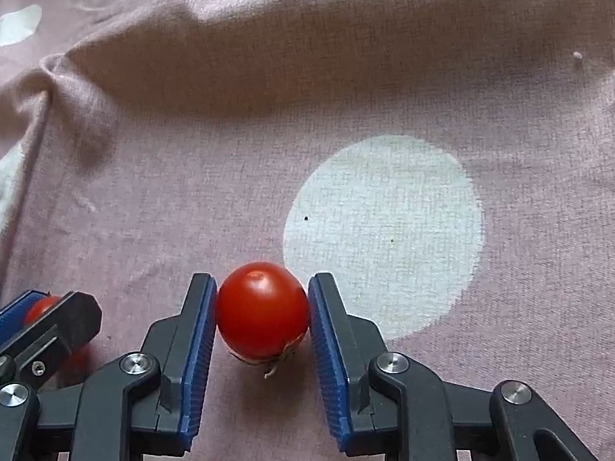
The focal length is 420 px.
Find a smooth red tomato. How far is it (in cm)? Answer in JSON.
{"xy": [262, 307], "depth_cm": 11.2}
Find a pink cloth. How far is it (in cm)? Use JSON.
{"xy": [438, 12], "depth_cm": 13.1}
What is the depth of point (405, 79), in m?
0.144
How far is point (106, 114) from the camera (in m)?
0.192
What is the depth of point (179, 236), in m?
0.162
